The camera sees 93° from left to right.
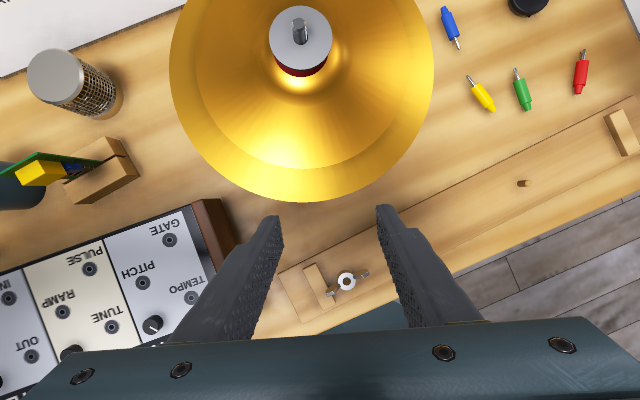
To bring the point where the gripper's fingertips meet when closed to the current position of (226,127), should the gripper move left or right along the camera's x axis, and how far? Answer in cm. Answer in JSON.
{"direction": "left", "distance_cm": 7.1}

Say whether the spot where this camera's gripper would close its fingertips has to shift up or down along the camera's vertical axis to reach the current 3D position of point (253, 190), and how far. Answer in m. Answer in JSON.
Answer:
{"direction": "up", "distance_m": 0.025}

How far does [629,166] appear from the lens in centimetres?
33.5

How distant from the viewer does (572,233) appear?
117.2 cm

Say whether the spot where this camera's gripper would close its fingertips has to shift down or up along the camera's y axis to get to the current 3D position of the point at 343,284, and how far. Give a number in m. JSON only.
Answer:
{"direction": "down", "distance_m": 0.068}

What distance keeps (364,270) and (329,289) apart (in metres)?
0.040

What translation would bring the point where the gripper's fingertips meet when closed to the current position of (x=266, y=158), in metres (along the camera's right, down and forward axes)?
(-0.043, -0.047, 0.006)

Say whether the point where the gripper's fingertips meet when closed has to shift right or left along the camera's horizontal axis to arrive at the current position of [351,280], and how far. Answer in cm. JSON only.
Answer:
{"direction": "right", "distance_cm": 2.6}

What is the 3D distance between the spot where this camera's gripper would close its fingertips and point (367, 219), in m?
0.130

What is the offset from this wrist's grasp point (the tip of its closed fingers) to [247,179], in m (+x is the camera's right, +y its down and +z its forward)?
(-0.061, -0.033, 0.022)

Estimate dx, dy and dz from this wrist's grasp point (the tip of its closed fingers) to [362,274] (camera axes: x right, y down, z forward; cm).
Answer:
(3.6, 5.6, 9.4)

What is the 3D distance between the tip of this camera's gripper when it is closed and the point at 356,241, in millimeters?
124

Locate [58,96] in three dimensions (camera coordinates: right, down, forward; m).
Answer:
(-0.226, -0.089, 0.264)

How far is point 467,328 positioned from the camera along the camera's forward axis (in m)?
0.071

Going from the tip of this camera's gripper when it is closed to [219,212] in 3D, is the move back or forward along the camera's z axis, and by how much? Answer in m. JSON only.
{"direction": "forward", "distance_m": 0.097}

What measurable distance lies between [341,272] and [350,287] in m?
0.017

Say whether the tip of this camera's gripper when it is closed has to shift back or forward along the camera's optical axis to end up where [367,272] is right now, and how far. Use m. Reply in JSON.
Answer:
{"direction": "forward", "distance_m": 0.095}

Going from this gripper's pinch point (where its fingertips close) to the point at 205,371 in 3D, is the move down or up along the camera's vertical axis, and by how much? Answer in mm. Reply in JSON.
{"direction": "down", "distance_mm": 20}

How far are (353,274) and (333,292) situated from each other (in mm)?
30

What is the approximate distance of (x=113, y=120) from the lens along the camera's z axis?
322mm
